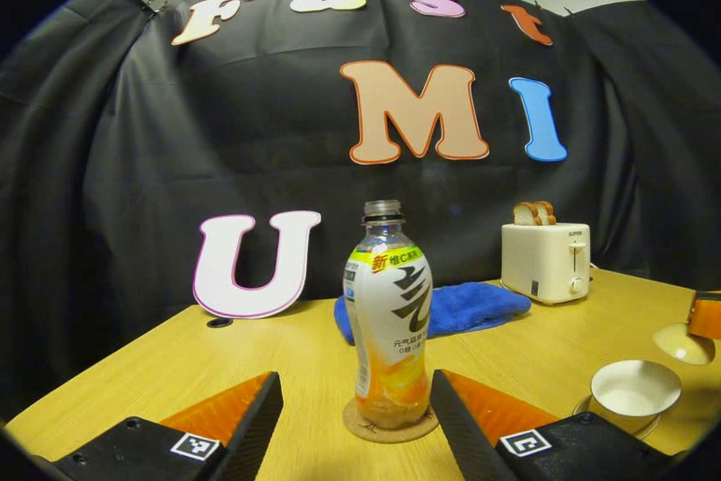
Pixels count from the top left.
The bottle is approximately 5cm in width.
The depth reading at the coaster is 19cm.
